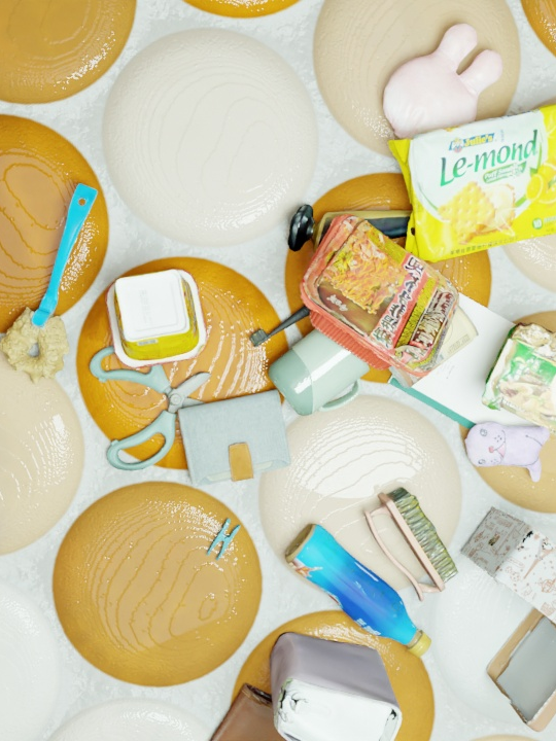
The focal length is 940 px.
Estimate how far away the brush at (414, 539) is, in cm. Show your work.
Opposite edges: (379, 493), (441, 590)
Actual size parallel to the image plane ~ 14.9 cm
Size in pixels = sqrt((441 - 379)**2 + (590 - 493)**2) = 115 px
Depth = focal length * actual size / size in pixels = 940 * 14.9 / 115 = 121.8 cm
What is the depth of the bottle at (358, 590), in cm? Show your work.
Opposite edges: (298, 535), (427, 649)
Actual size parallel to the image plane ~ 22.0 cm
Size in pixels = sqrt((427 - 298)**2 + (649 - 535)**2) = 172 px
Depth = focal length * actual size / size in pixels = 940 * 22.0 / 172 = 120.2 cm
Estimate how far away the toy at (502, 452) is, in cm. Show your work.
Opposite edges: (465, 437), (540, 455)
Actual size parallel to the image plane ~ 9.8 cm
Size in pixels = sqrt((540 - 465)**2 + (455 - 437)**2) = 77 px
Depth = focal length * actual size / size in pixels = 940 * 9.8 / 77 = 119.6 cm
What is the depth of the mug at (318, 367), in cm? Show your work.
Opposite edges: (292, 408), (356, 355)
Actual size parallel to the image plane ~ 10.4 cm
Size in pixels = sqrt((356 - 292)**2 + (408 - 355)**2) = 83 px
Depth = focal length * actual size / size in pixels = 940 * 10.4 / 83 = 117.8 cm
